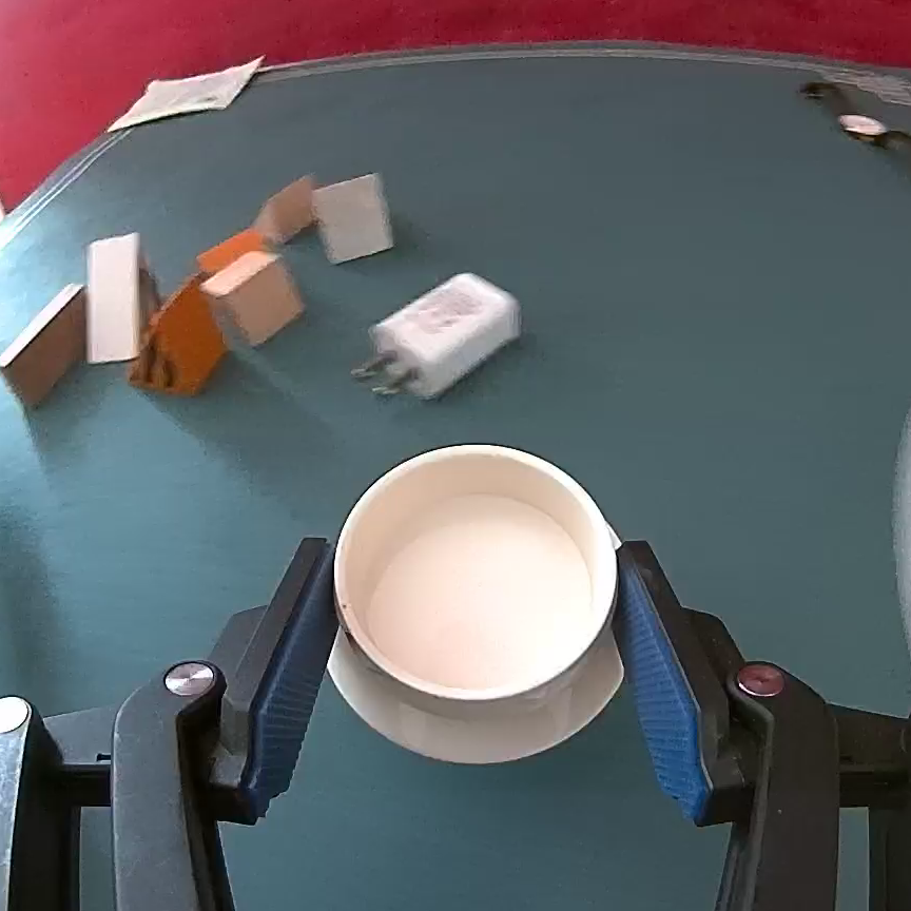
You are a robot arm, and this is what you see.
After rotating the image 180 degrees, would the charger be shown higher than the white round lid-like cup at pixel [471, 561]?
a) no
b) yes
a
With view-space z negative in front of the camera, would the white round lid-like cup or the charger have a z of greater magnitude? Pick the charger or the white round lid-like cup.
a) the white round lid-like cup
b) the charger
b
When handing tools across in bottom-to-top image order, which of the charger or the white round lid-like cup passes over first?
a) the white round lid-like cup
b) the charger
a
